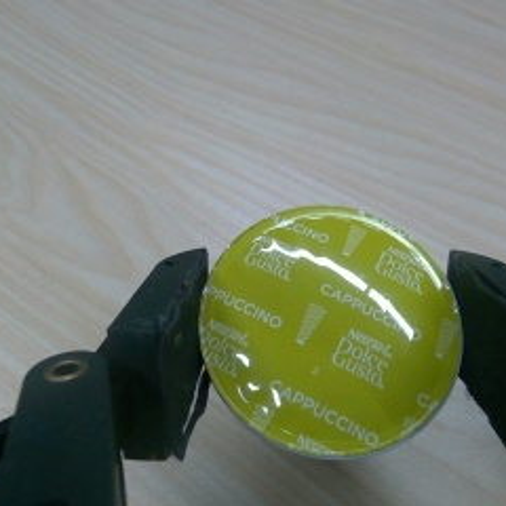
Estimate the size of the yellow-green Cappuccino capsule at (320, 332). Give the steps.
Actual span: about 4.5 cm
Endpoints: (201, 332), (460, 332)
Span in pixels = 460 - 201 = 259 px
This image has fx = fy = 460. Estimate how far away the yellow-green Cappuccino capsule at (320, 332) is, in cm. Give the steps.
Distance = focal length * actual span / span in pixels = 460 * 4.5 / 259 = 8.0 cm
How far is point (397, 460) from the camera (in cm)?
13.8
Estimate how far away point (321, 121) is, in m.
0.22
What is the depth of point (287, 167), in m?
0.20
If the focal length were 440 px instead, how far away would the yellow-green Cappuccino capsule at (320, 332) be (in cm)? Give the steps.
Distance = focal length * actual span / span in pixels = 440 * 4.5 / 259 = 7.6 cm
